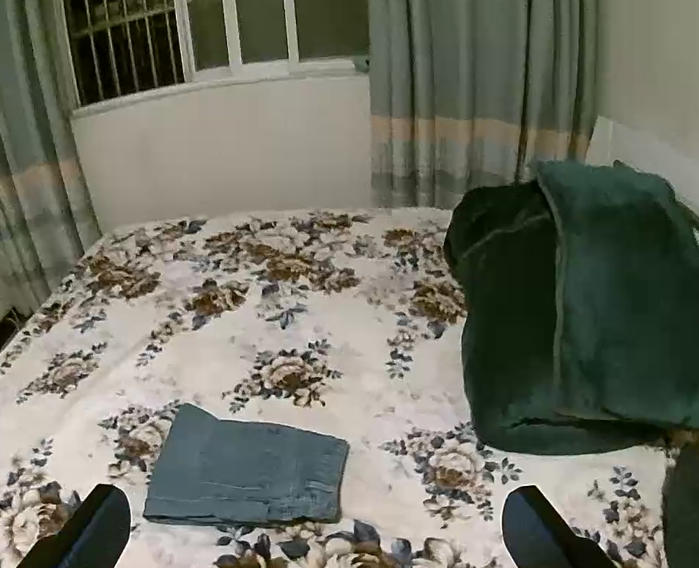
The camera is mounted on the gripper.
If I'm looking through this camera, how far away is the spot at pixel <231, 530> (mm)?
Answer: 612
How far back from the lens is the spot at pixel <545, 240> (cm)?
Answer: 89.7
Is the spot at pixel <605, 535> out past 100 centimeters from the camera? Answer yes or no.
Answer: No.
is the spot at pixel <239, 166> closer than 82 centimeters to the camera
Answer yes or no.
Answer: No.
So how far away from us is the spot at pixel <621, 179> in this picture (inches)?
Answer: 36.7
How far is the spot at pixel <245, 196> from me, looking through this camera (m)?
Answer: 1.870
